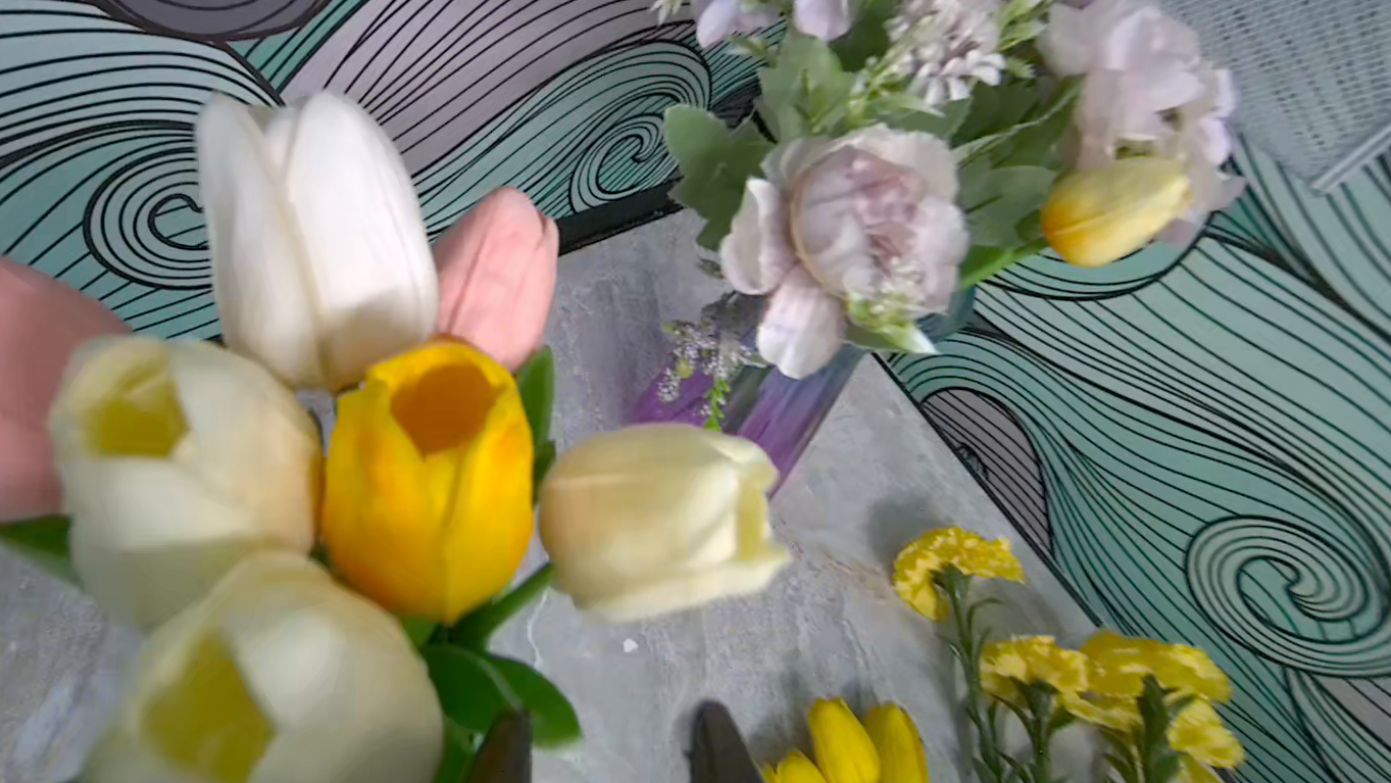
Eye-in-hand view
Width across the yellow tulip bud located at x=1108, y=207, please. -> 30 mm
Estimate the camera's range to the yellow tulip bud located at x=1108, y=207. -> 245 mm
